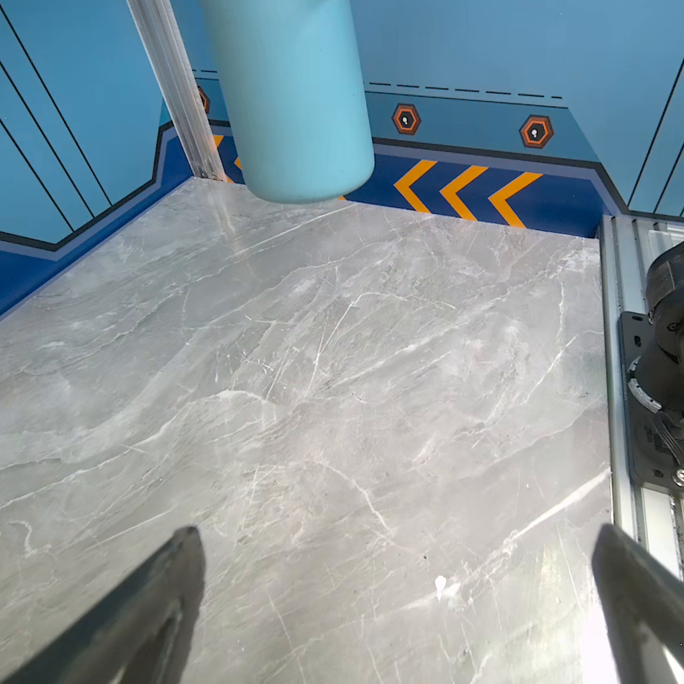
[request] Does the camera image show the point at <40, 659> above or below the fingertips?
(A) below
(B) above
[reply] A
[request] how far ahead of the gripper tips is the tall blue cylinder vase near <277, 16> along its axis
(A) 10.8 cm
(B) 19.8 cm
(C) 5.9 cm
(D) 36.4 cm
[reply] B
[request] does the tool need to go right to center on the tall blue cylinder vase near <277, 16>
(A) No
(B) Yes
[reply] A
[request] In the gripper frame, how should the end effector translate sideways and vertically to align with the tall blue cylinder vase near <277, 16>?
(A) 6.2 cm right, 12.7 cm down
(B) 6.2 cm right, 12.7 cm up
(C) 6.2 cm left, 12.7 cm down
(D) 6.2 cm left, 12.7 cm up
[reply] D
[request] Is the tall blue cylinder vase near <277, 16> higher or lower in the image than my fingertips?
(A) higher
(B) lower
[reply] A
